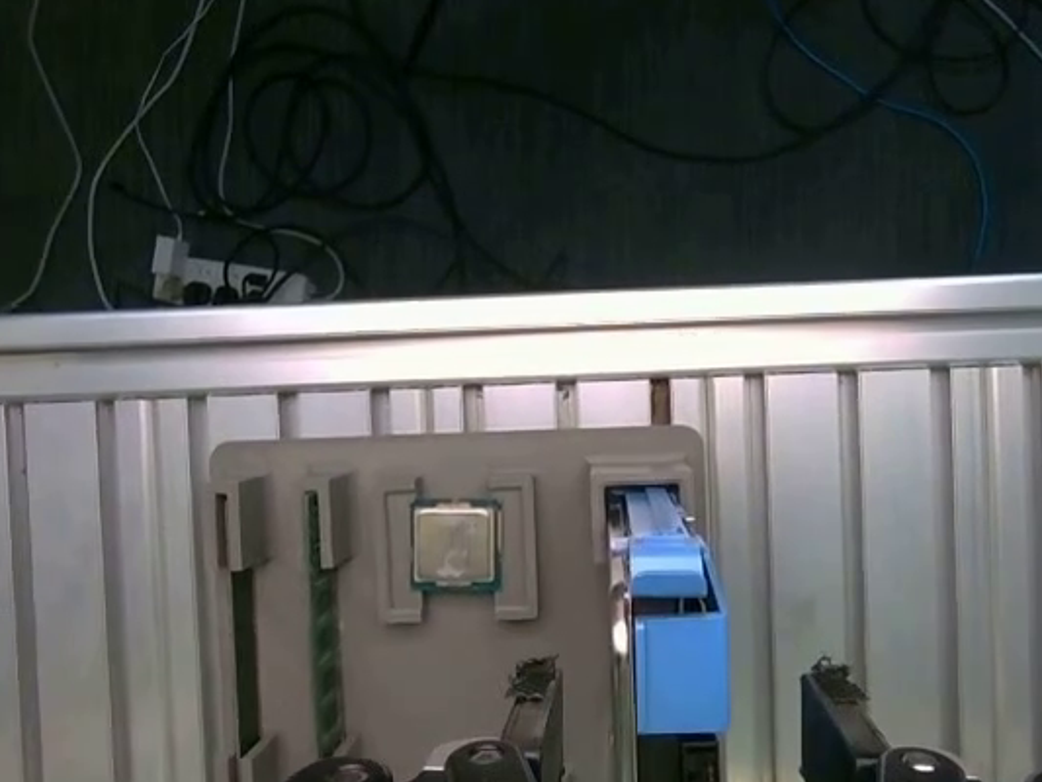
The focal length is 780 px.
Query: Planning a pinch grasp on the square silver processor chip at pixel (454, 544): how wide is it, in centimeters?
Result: 4 centimeters
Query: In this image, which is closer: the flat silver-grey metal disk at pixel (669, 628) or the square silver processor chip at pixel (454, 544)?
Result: the flat silver-grey metal disk
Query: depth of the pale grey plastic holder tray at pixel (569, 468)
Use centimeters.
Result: 32 centimeters
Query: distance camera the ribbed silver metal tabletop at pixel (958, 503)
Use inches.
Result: 13 inches
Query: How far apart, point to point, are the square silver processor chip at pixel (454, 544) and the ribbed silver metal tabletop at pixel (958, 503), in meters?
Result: 0.21 meters
